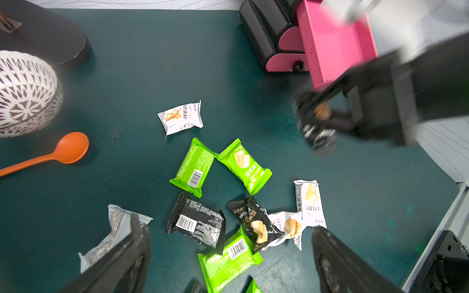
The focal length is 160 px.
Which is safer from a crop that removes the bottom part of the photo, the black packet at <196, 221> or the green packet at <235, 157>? The green packet
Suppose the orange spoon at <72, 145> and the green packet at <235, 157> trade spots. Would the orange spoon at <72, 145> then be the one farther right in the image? Yes
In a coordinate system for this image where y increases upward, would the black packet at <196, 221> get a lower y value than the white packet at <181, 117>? Yes
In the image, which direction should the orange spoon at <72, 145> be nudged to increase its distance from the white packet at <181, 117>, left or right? Left
